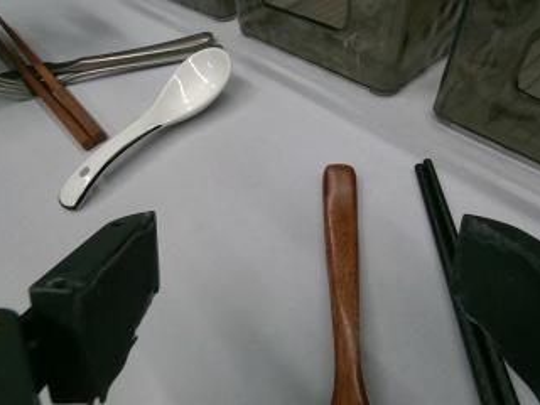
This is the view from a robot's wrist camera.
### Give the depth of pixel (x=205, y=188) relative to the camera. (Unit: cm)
19.0

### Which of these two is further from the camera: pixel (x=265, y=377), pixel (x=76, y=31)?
pixel (x=76, y=31)

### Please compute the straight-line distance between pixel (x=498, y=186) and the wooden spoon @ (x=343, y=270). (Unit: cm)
8.8

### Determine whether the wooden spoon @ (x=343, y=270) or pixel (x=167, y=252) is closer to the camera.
wooden spoon @ (x=343, y=270)

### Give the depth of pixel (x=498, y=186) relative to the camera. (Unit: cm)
17.0

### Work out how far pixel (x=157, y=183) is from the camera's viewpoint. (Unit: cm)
19.6

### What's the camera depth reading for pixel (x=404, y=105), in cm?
21.5

